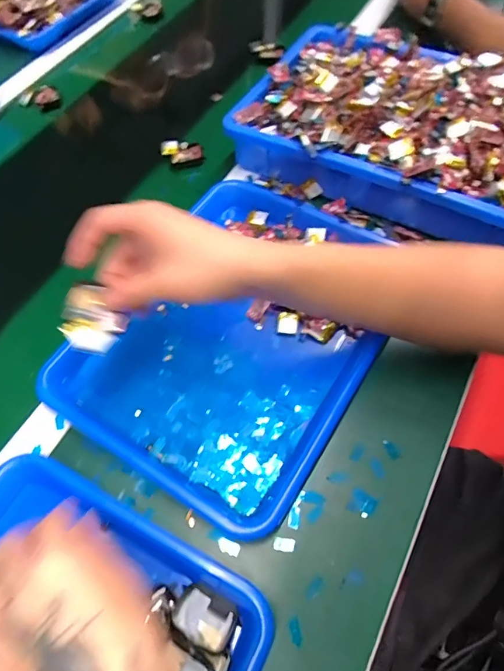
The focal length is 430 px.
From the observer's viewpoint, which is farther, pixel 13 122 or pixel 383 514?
pixel 13 122

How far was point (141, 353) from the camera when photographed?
41.7cm

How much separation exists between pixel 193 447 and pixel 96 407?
9.8 cm

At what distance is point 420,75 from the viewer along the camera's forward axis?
535 millimetres

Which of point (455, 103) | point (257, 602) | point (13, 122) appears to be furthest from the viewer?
point (13, 122)

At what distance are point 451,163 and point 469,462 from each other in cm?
32.8

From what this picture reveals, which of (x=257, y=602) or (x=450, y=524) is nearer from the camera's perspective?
(x=257, y=602)

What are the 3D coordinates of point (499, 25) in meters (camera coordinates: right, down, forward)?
(0.307, -0.386, 0.596)

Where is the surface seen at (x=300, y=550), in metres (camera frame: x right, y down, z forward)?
(0.037, 0.170, 0.328)

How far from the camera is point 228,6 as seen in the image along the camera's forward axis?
1.20m

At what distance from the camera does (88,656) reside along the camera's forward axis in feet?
0.60

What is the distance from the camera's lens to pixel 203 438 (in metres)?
0.37

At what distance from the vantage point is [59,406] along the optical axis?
358mm

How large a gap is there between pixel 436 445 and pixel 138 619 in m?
0.28

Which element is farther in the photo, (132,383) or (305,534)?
(132,383)

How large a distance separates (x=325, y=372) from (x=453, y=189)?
21.9 cm

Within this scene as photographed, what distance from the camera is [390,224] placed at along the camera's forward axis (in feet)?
1.62

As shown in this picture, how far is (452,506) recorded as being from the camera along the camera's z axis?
0.48 meters

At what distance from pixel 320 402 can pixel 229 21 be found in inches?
49.59

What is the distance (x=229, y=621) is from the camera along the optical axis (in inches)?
11.62

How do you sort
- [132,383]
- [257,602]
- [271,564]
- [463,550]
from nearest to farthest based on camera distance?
[257,602]
[271,564]
[132,383]
[463,550]

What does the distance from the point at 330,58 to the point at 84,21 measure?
0.46 metres

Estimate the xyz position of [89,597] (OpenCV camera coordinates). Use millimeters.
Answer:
(-82, 131, 199)
